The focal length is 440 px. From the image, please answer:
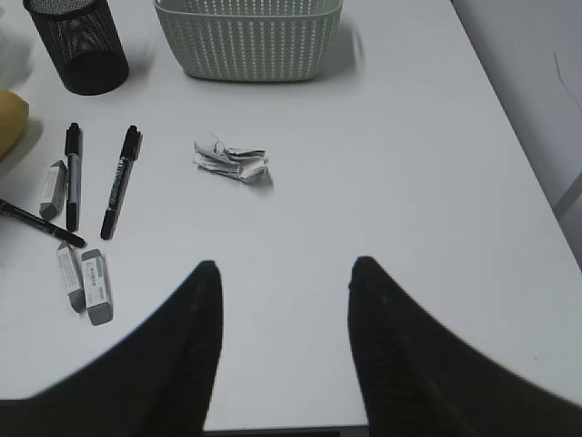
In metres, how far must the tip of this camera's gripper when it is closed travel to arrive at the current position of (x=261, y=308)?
0.227

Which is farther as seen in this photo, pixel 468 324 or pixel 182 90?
pixel 182 90

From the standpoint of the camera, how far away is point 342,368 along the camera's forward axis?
314mm

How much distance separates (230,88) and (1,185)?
0.242m

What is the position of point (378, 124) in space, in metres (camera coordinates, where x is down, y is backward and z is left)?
(-0.081, -0.463, -0.089)

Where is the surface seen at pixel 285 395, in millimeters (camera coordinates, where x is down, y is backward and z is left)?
(131, -303, 5)

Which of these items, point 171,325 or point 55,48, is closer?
point 171,325

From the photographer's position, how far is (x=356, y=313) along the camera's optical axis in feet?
0.367

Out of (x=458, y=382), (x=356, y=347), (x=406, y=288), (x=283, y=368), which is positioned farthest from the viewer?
(x=406, y=288)

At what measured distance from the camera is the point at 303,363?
31.6cm

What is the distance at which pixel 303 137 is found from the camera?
45.2 centimetres

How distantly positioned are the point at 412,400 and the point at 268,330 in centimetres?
26.9

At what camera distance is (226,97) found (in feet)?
1.605

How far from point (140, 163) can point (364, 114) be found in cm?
23.3

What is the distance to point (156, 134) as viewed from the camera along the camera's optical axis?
0.455 m

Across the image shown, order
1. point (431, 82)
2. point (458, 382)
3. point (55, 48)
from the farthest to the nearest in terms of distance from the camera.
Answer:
point (431, 82) > point (55, 48) > point (458, 382)

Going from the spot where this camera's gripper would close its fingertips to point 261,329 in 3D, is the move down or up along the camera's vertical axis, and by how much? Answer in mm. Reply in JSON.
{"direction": "down", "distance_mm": 69}

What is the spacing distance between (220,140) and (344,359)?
0.805ft

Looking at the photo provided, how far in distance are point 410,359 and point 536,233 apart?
0.360m

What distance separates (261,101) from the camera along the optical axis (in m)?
0.485

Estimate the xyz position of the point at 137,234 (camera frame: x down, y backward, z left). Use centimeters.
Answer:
(2.8, -38.1, 13.2)

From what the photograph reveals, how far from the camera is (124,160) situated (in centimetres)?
42.4

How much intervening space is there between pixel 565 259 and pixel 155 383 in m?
0.386

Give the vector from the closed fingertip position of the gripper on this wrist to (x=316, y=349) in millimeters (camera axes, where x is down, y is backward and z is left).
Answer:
(80, -201, -18)

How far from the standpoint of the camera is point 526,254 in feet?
1.212

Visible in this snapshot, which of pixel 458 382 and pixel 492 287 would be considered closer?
pixel 458 382

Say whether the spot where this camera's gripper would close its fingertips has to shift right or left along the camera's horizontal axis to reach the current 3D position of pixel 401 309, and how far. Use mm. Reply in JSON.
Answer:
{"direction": "right", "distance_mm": 23}
